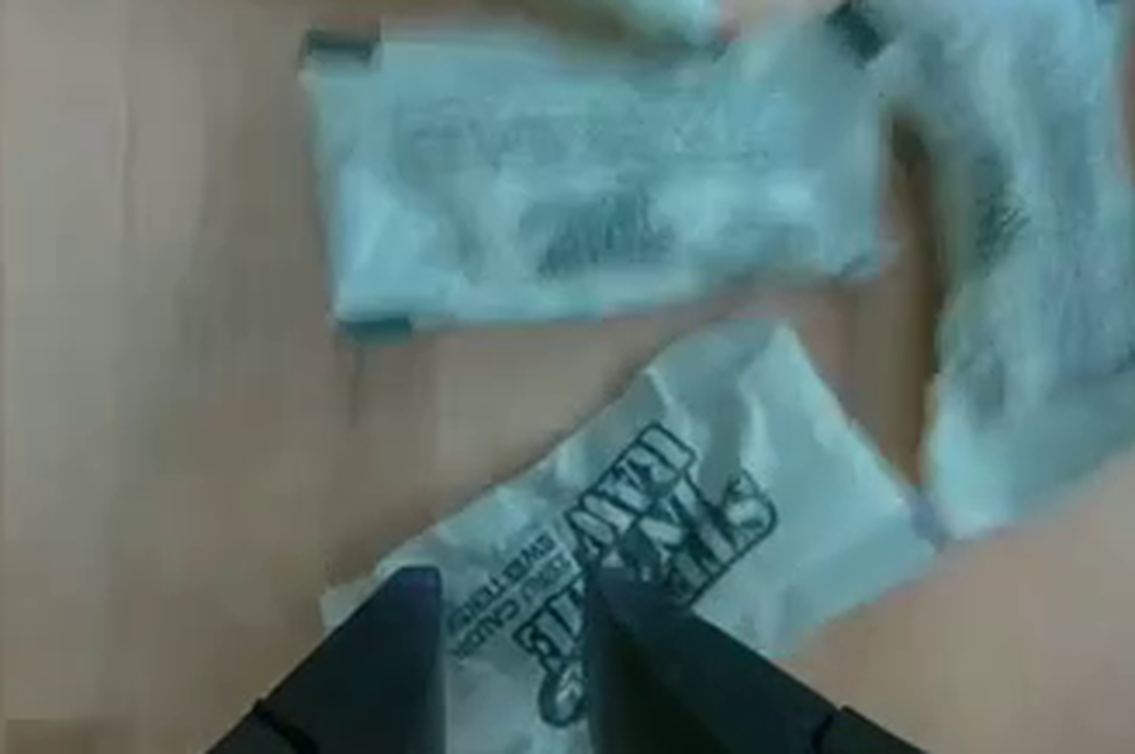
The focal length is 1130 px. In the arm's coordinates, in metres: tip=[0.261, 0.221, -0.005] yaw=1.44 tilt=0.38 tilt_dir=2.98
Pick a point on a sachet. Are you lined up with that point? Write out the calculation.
Sachet: at (679, 548)
Where the gripper would land: (535, 618)
Error right in the picture ≈ 0.014 m
Error up in the picture ≈ 0.007 m
Picture right, in the arm's axes = (cos(yaw), sin(yaw)) = (cos(1.44), sin(1.44)) = (0.130, 0.991)
Picture up, in the arm's axes = (-sin(yaw), cos(yaw)) = (-0.991, 0.130)
Move = error right · picture right + error up · picture up = 0.014 · (0.130, 0.991) + 0.007 · (-0.991, 0.130) = (-0.005, 0.015) m
Target = tip + move = (0.261, 0.221) + (-0.005, 0.015) = (0.256, 0.236) m
Length of the move = √((-0.005)² + 0.015²) = 0.016 m
Lined up (within 0.02 m)? 0.016 < 0.02, so yes
